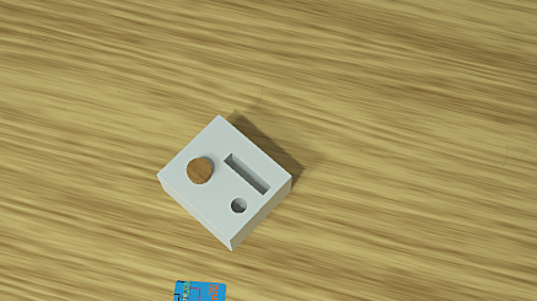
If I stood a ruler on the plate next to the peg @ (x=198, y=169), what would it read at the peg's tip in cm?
1.0

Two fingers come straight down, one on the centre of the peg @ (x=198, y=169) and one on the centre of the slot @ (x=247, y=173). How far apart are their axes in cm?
4.9

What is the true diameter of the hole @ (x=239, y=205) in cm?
1.7

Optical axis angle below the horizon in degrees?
67

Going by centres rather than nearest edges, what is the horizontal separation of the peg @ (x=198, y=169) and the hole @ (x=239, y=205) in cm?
5.4

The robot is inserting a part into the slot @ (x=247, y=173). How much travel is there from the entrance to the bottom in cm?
2.0

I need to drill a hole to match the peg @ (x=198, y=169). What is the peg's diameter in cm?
2.6

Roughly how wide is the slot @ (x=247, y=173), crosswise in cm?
1.3

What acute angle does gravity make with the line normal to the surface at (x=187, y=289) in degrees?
0

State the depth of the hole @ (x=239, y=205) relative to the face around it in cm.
2.2

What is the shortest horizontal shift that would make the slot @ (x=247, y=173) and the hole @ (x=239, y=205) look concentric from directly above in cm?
3.5

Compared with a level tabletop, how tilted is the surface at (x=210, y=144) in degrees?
0

